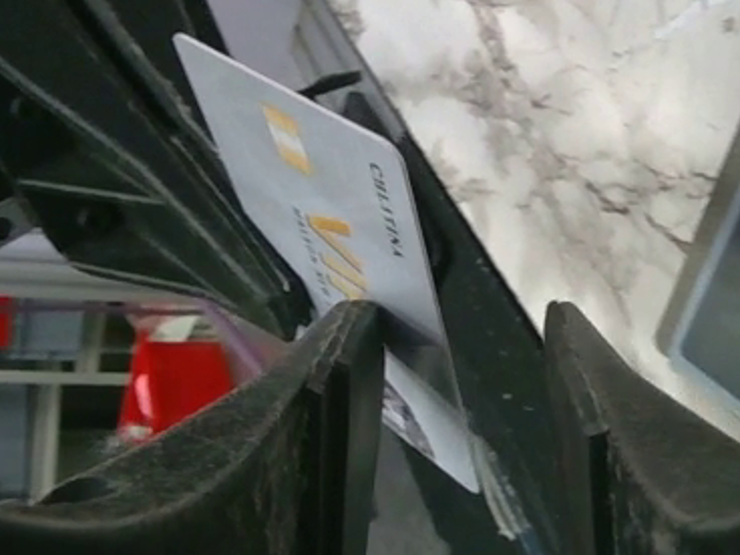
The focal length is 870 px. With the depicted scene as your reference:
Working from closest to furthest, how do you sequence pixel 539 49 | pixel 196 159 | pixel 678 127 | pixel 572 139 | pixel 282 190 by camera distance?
pixel 282 190 → pixel 196 159 → pixel 678 127 → pixel 572 139 → pixel 539 49

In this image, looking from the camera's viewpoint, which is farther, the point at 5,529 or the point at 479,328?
the point at 479,328

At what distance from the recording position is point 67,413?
8.993 ft

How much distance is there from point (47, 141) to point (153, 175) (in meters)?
0.05

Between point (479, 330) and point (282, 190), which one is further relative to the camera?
point (479, 330)

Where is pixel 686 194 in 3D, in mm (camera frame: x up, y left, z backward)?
(27, -105, -276)

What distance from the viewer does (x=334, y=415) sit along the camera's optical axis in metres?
0.10

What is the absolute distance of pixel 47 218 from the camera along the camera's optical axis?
8.40 inches

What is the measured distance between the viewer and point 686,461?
76mm

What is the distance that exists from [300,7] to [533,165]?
438 millimetres

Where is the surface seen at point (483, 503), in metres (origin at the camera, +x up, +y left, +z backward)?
(-0.099, -0.051, -0.388)

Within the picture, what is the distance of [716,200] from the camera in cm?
22.6

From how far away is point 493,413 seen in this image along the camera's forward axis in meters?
0.39

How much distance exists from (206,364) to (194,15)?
0.67 m

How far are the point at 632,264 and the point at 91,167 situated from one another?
0.611 ft

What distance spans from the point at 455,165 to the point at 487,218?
0.156 ft

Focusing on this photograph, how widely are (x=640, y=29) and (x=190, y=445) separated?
26.6 centimetres

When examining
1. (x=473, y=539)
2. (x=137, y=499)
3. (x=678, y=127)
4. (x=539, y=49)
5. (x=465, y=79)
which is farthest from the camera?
(x=465, y=79)

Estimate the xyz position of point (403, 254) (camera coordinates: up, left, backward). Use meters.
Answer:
(0.004, -0.005, -0.128)

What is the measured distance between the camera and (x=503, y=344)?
1.271 feet

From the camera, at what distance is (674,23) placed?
285 mm

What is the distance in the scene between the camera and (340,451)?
0.332 feet
